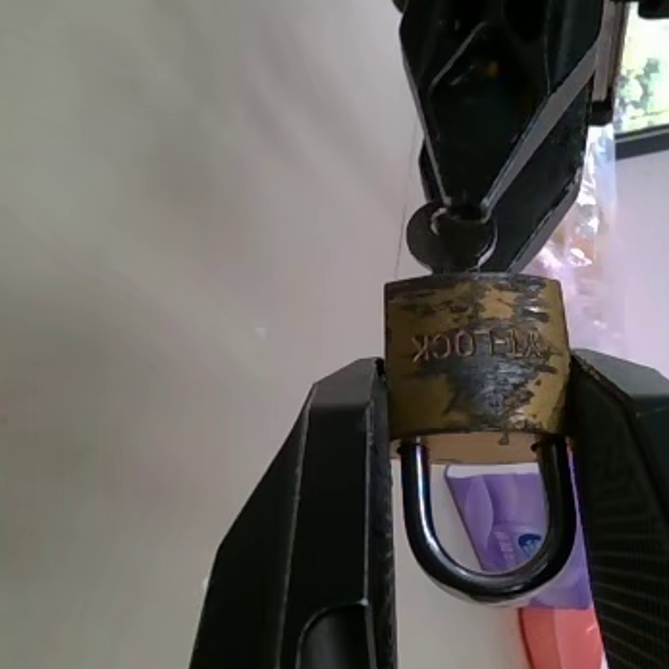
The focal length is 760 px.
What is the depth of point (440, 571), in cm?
9.0
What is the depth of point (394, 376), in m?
0.095
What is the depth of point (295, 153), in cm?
28.6
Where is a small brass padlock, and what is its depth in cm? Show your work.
Location: (479, 353)
Endpoints: (474, 275), (486, 601)
Size in the image = √((486 − 474)² + (601 − 275)²) = 326 px
Physical size ≈ 4.0 cm
Depth = focal length × physical size / size in the image = 760 × 4.0 / 326 = 9.3 cm
